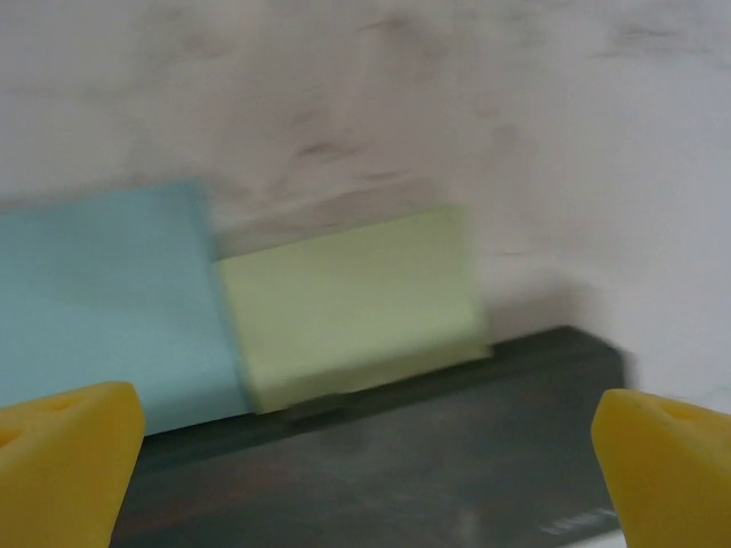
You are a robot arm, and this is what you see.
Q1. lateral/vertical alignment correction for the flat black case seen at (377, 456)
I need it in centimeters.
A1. 0.3 right; 4.2 down

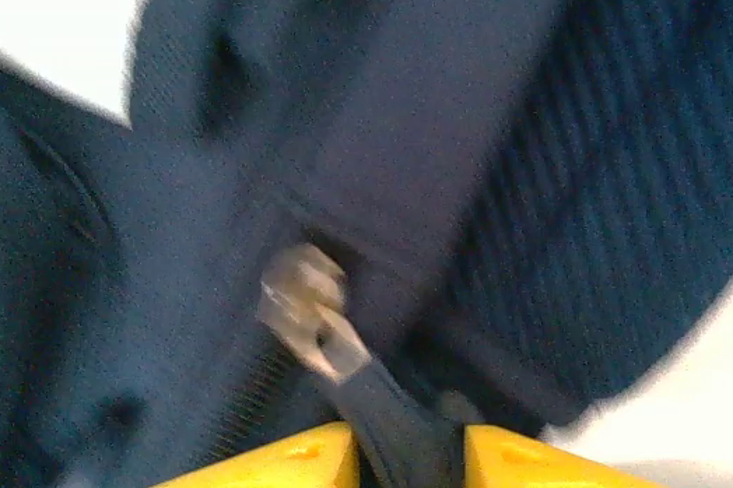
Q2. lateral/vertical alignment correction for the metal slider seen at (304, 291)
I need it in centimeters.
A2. 1.8 left; 2.6 up

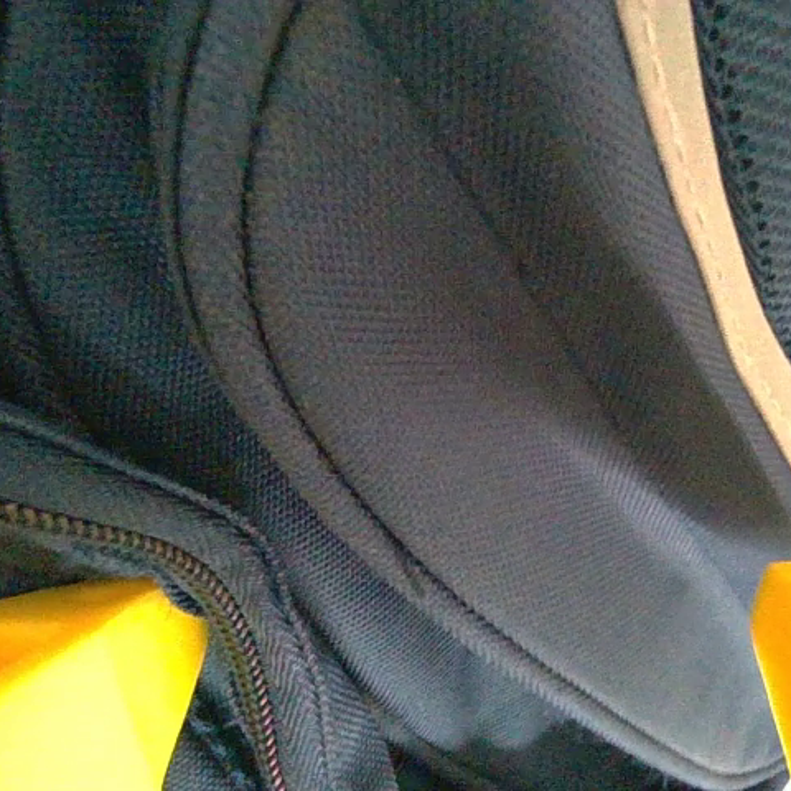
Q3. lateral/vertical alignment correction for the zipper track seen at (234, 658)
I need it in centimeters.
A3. 3.4 left; 0.3 down

